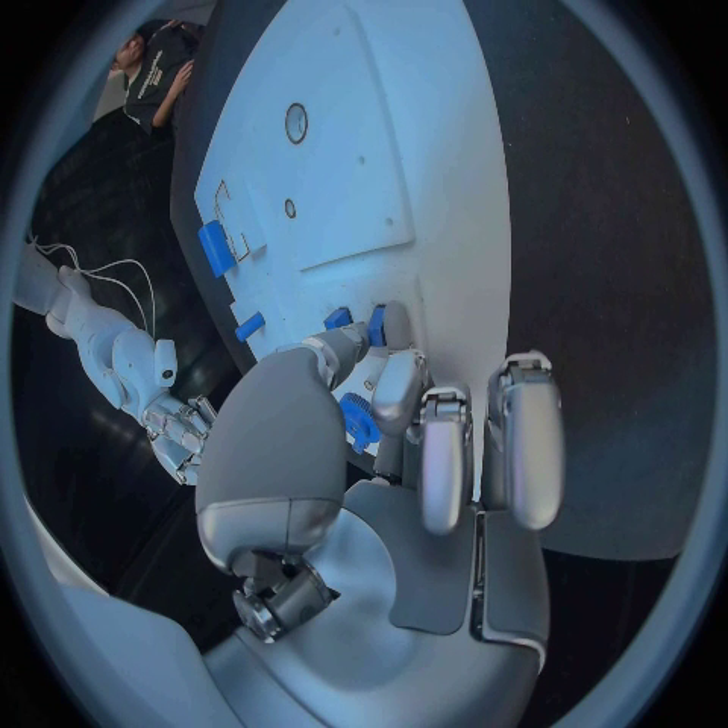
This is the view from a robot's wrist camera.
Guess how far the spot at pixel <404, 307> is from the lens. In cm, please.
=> 12.4 centimeters
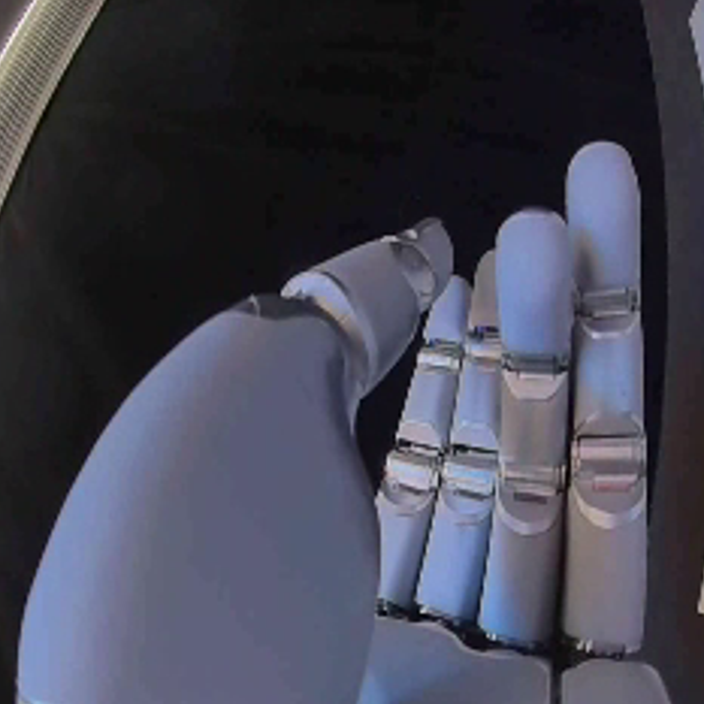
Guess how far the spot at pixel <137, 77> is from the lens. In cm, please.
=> 93.4 centimeters
